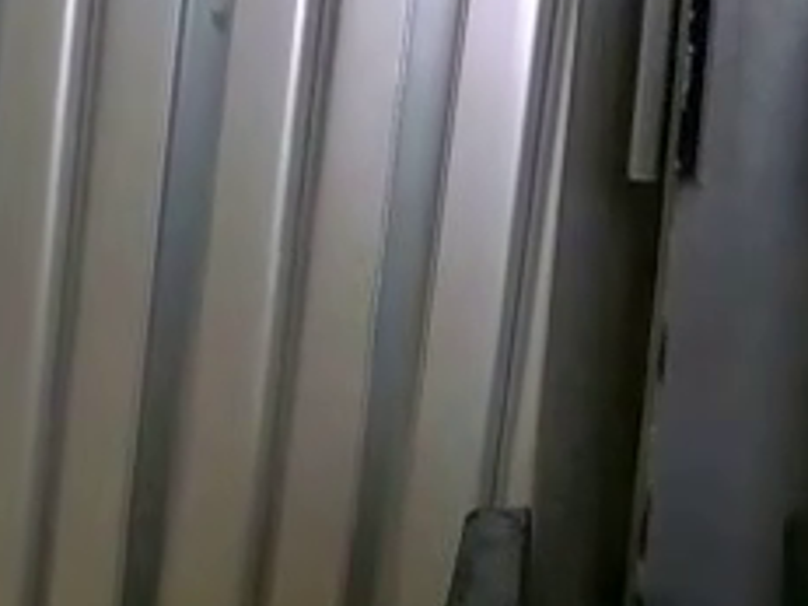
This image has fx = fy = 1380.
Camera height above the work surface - 24.4 centimeters.
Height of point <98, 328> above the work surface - 0.0 centimeters.
